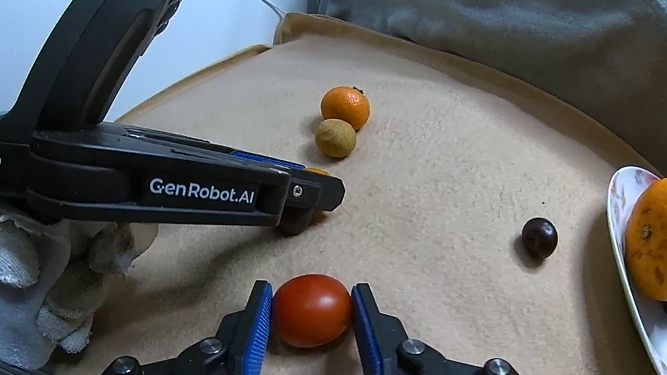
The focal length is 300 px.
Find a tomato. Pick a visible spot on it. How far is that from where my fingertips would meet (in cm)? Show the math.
Where the fingertips would meet: pixel (310, 298), depth ≈ 12.9 cm
Tomato: pixel (312, 310), depth ≈ 10.8 cm
Ahead = object depth - fingertip depth = 10.8 - 12.9 = -2.1 cm
Right of the fingertips ≈ 0.1 cm
Down from the fingertips ≈ -0.1 cm
Total distance = sqrt(ahead^2 + right^2 + down^2) = sqrt((-2.1)^2 + 0.1^2 + (-0.1)^2) = 2.1 cm
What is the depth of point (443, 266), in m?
0.137
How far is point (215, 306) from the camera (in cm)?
13.9
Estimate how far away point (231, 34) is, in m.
0.328
